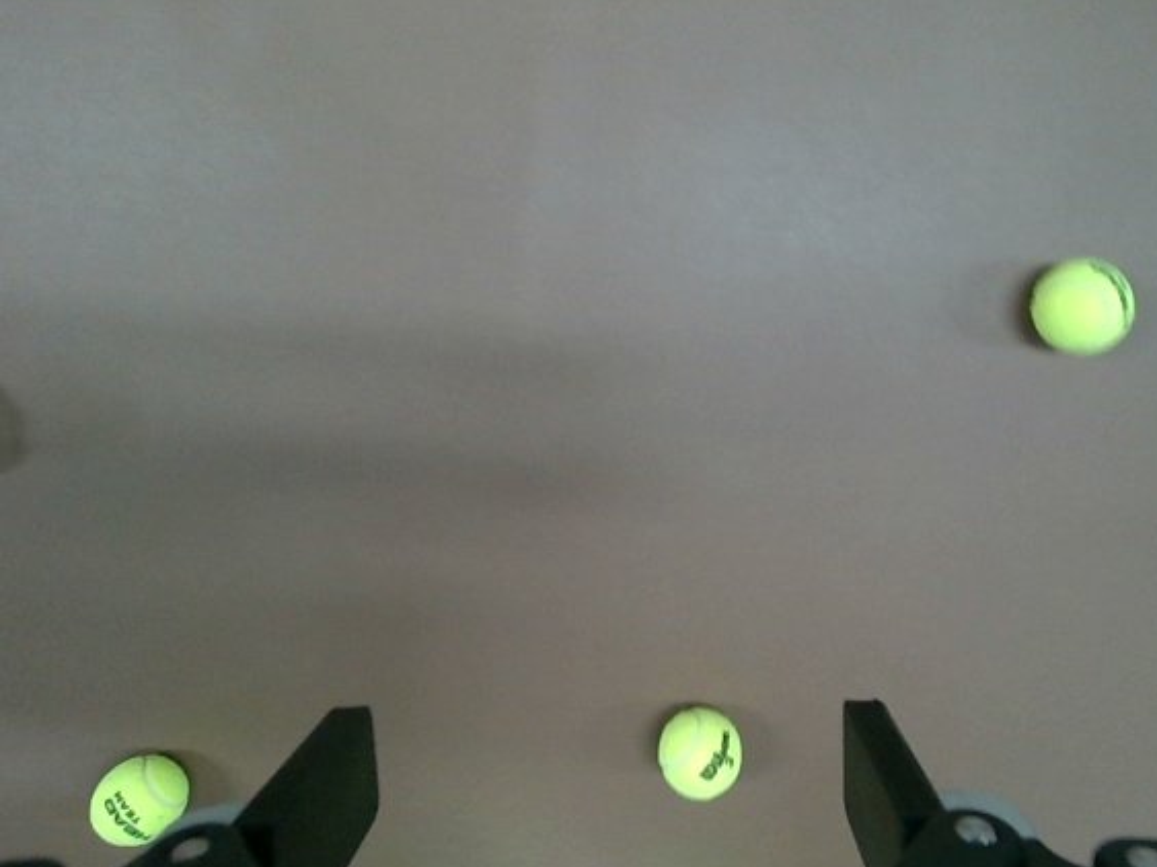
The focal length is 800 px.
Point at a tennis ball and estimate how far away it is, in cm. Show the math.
Position in the image: (1084, 309)
Edges: (1081, 259), (1081, 354)
Apparent span = 354 - 259 = 95 px
Actual span ≈ 6.7 cm
Distance = focal length × actual span / apparent span = 800 × 6.7 / 95 = 56.4 cm
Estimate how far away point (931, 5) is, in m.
0.564
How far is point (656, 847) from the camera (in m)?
0.703
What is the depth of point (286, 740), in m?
0.677
